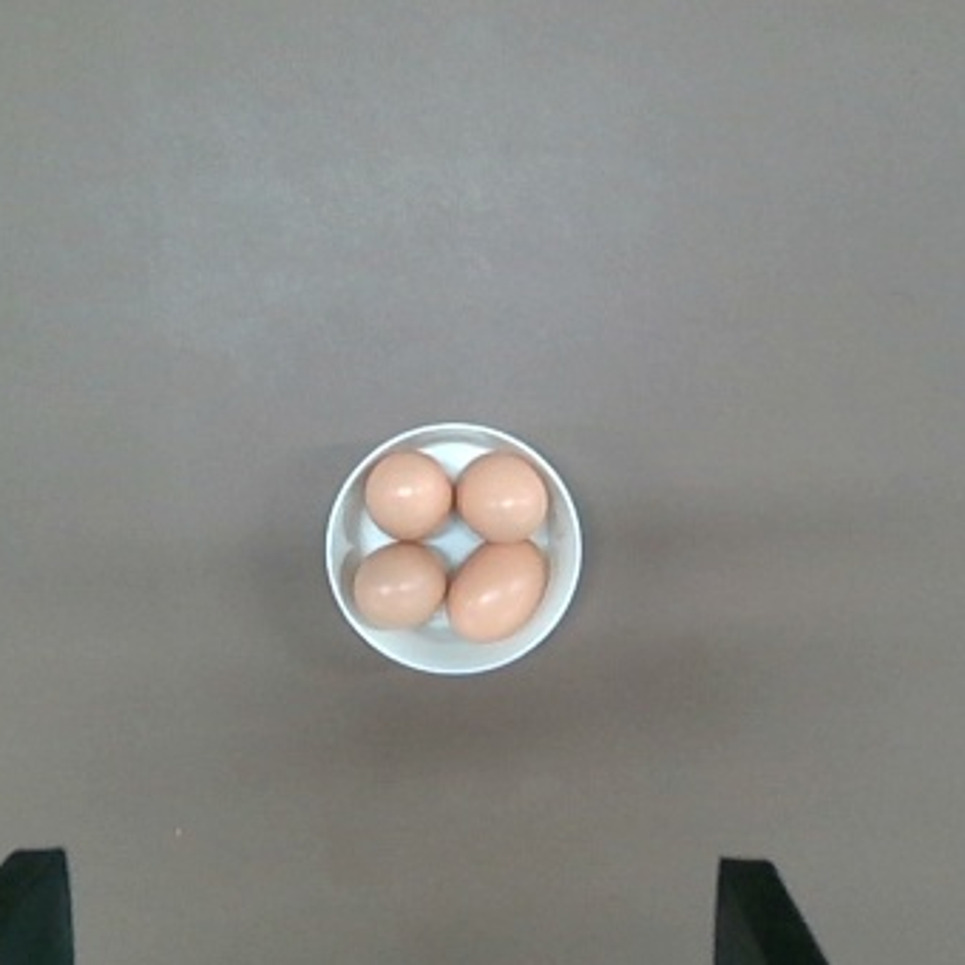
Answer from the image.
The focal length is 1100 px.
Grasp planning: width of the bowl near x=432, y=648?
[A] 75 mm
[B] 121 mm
[B] 121 mm

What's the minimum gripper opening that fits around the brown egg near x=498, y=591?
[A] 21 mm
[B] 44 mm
[B] 44 mm

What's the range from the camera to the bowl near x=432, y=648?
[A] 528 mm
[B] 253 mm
[A] 528 mm

